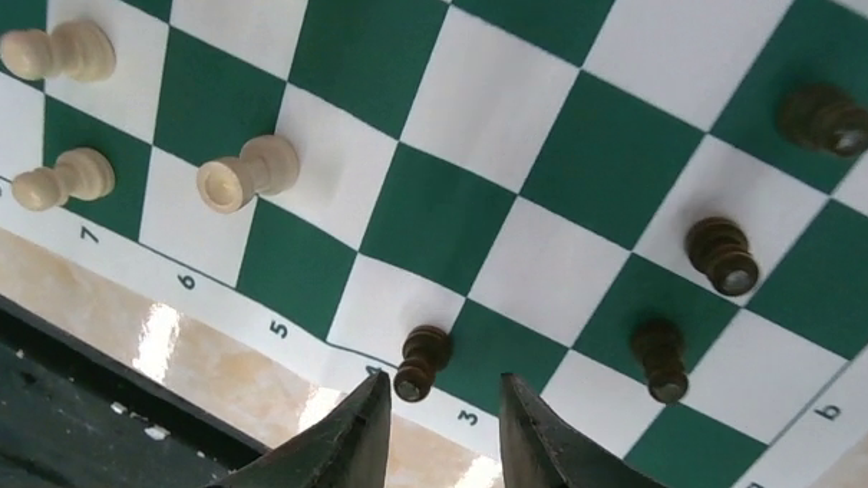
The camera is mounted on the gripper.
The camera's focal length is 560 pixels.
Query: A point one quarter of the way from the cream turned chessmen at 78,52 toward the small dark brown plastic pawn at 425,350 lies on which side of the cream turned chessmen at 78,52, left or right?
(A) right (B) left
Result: (A)
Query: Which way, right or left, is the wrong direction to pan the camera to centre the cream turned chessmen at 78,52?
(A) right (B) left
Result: (A)
